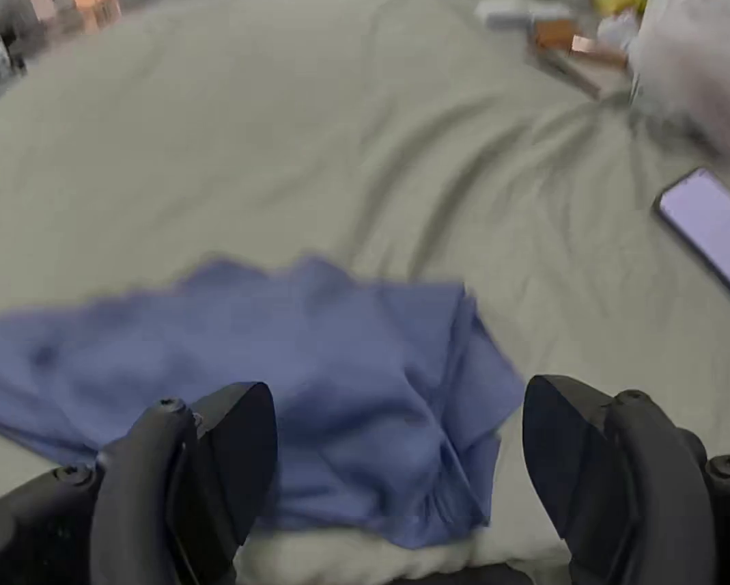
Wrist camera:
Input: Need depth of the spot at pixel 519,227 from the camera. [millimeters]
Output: Approximately 241 mm.
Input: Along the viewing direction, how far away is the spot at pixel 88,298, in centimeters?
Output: Approximately 25.9 cm.
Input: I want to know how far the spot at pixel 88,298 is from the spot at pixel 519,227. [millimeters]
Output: Approximately 323 mm.
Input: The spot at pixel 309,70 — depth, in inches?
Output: Approximately 15.4 in.
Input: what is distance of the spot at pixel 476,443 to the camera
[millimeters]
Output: Approximately 170 mm.
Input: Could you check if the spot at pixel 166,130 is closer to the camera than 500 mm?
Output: Yes.
